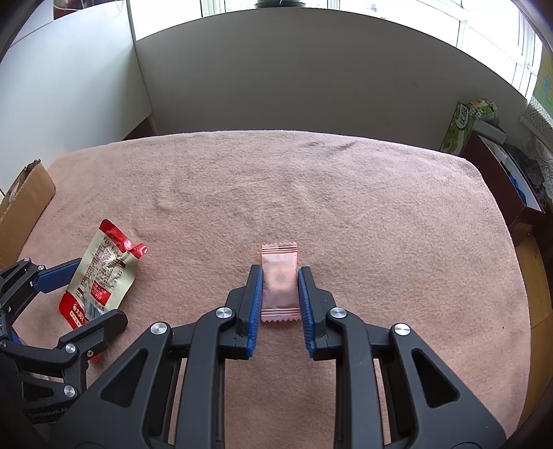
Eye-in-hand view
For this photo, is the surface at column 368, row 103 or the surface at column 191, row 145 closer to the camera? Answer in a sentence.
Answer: It looks like the surface at column 191, row 145 is nearer.
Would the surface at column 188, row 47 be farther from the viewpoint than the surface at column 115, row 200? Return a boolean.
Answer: True
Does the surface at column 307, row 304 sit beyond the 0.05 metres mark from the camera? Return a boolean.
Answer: True
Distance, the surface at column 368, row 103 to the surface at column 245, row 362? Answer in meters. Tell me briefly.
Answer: Straight line: 0.701 metres.
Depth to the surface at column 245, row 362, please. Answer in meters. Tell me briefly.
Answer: Close to 0.095 metres.
